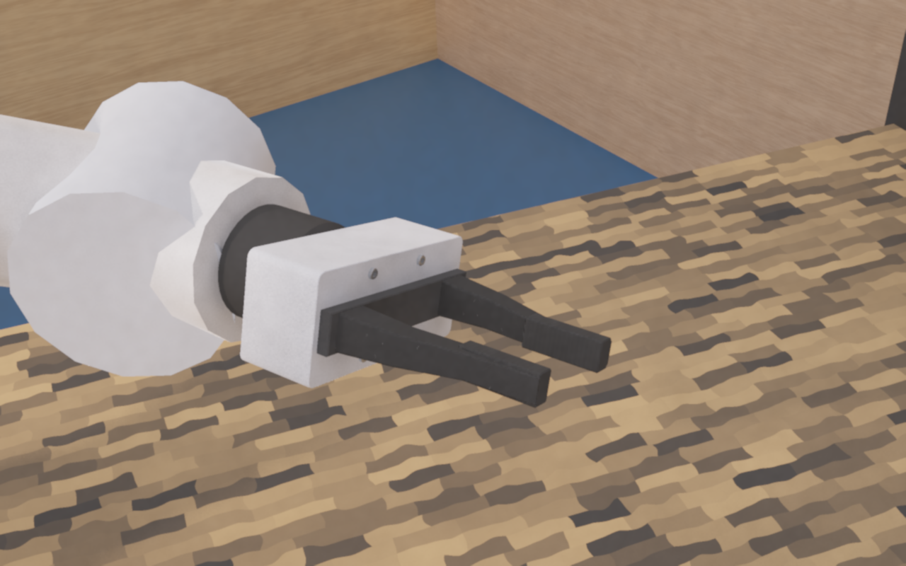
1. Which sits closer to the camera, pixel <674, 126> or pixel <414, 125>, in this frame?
Pixel <674, 126>.
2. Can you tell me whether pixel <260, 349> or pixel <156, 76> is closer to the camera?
Pixel <260, 349>.
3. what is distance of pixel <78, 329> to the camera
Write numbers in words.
Four hundred ninety-three millimetres.
